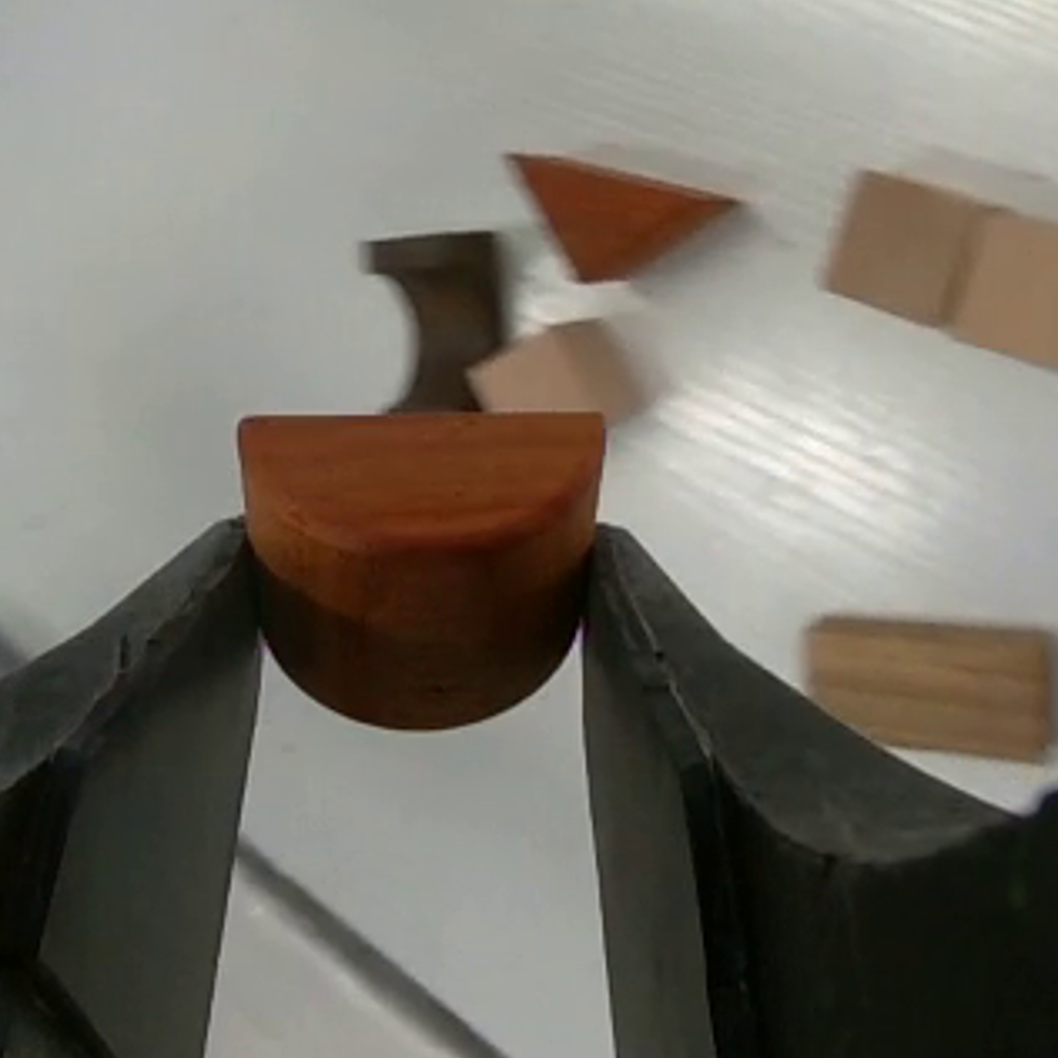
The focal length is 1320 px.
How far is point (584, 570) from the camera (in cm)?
13.3
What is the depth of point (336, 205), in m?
0.427
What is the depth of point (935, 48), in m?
0.324
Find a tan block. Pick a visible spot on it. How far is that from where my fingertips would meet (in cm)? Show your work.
Where the fingertips would meet: at (421, 559), depth: about 14.9 cm
Tan block: at (952, 688), depth: about 32.7 cm
Forward = object depth - fingertip depth = 32.7 - 14.9 = 17.8 cm
Right of the fingertips: about 12.6 cm
Down from the fingertips: about 5.4 cm
Total distance = sqrt(forward^2 + right^2 + down^2) = sqrt(17.8^2 + 12.6^2 + 5.4^2) = 22.5 cm
